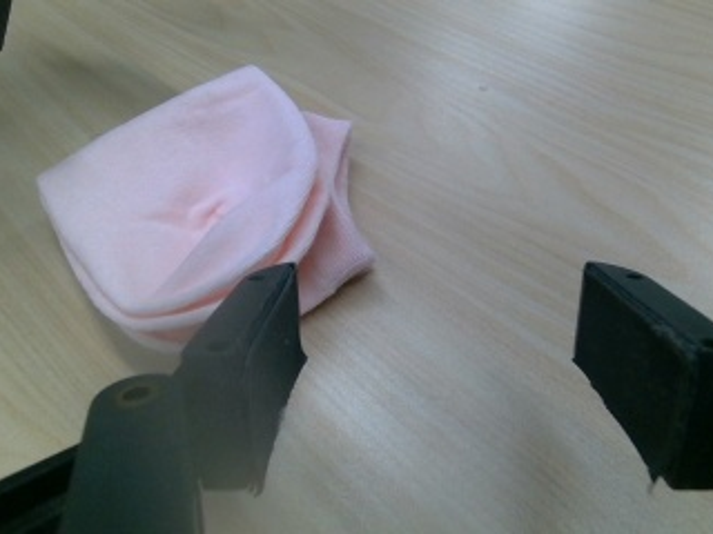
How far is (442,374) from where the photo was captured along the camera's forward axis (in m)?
0.13

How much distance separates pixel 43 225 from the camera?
0.18 meters

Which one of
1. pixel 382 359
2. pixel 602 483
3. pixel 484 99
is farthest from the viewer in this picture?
pixel 484 99

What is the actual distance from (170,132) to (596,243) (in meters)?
0.14

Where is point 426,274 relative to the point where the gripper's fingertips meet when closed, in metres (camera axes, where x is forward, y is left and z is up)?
(0.040, -0.004, 0.004)

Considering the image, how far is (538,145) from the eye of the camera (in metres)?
0.18

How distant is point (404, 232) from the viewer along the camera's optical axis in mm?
162

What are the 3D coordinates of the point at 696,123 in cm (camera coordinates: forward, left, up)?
(18.3, -13.7, 5.8)

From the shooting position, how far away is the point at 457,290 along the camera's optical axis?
0.479ft

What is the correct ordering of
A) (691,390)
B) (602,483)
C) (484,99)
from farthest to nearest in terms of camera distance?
1. (484,99)
2. (602,483)
3. (691,390)

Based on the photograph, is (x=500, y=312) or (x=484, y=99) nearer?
(x=500, y=312)

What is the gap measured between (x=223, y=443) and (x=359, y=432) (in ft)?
0.20

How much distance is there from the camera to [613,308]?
7.6 centimetres

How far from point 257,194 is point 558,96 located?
0.14 meters

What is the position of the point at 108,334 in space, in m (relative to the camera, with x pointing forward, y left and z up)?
(0.149, 0.073, -0.020)

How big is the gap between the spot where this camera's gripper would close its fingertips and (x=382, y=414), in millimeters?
37

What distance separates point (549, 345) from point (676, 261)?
0.178 ft

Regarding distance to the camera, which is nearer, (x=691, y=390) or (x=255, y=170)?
(x=691, y=390)

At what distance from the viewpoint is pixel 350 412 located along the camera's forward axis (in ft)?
0.42

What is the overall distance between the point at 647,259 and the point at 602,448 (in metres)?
0.07

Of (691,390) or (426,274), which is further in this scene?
(426,274)

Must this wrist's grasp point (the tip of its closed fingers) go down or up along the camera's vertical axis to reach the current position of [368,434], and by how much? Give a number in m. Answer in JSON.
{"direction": "down", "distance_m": 0.036}

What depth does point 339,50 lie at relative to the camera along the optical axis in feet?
0.77

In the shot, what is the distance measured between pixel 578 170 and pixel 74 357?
0.576 ft

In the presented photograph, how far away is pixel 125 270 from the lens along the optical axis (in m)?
0.13

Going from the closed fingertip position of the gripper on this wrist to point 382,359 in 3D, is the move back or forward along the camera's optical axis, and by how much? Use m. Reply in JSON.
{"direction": "forward", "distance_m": 0.024}

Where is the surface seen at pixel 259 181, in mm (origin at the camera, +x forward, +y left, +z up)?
(150, 29, 26)
